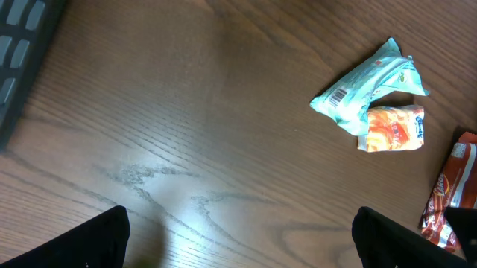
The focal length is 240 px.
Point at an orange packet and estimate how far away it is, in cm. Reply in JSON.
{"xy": [396, 123], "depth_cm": 29.0}
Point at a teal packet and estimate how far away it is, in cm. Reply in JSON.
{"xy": [386, 74], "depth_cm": 26.1}
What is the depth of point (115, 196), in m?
0.29
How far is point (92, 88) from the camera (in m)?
0.27
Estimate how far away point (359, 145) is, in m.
0.31
